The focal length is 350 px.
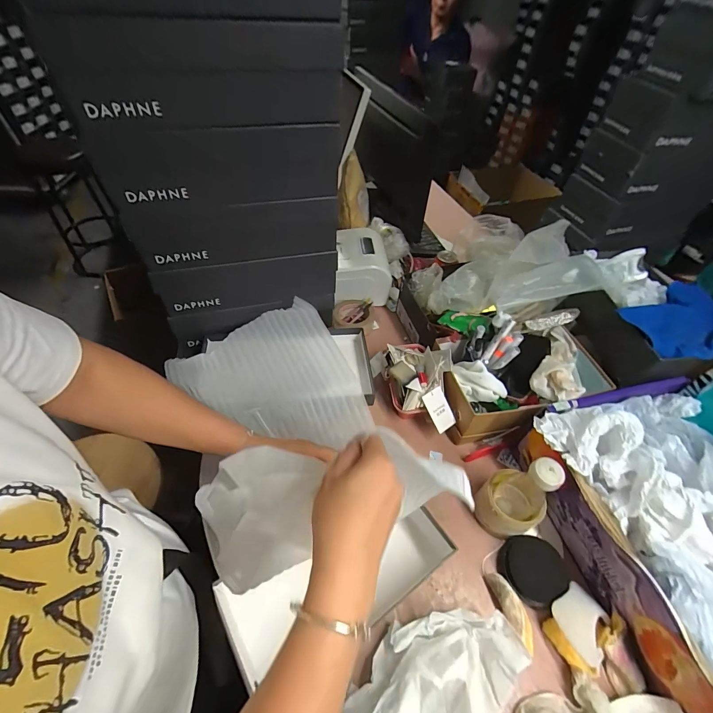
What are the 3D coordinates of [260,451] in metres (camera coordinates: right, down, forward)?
(-0.104, 0.103, 0.376)

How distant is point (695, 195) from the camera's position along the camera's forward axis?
810mm

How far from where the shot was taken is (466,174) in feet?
5.935

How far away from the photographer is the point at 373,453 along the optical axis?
11.63 inches

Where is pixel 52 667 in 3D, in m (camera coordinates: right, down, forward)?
(-0.166, 0.170, 0.190)

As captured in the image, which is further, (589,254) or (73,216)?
(73,216)

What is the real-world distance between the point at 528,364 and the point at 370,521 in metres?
0.680

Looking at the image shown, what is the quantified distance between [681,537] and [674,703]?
20.0 cm

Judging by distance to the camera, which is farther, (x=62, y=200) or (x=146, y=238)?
(x=62, y=200)

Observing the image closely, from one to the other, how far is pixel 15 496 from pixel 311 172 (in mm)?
457

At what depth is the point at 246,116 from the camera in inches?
16.48

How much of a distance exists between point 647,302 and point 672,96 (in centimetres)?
38.3

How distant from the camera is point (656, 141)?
696mm

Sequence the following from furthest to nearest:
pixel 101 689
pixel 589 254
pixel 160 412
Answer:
1. pixel 589 254
2. pixel 160 412
3. pixel 101 689

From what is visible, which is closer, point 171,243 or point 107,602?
point 107,602

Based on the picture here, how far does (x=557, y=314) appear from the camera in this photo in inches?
29.65

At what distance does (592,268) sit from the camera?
71.6cm

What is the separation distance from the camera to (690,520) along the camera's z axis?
41.9 cm

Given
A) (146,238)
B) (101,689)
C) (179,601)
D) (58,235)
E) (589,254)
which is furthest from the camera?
(58,235)

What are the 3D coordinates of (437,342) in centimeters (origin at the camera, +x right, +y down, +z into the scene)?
(16.6, -2.9, 71.3)

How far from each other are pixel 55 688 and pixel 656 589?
58.0 centimetres

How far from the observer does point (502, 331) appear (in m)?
0.686

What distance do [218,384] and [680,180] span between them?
1.060 meters
